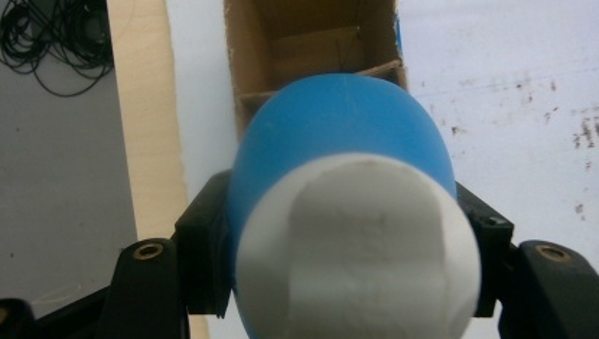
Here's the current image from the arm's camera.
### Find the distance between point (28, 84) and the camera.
117.2 centimeters.

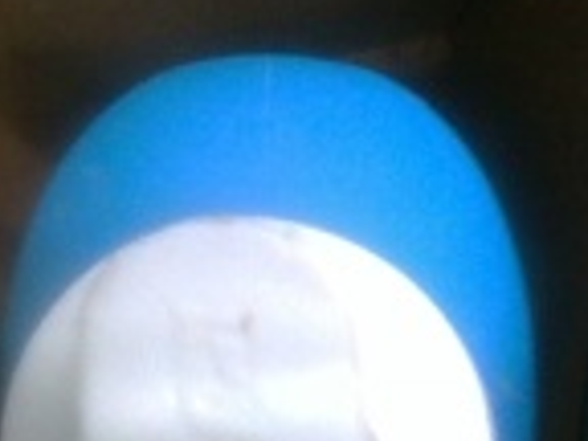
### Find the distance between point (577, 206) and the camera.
13.7 centimeters.

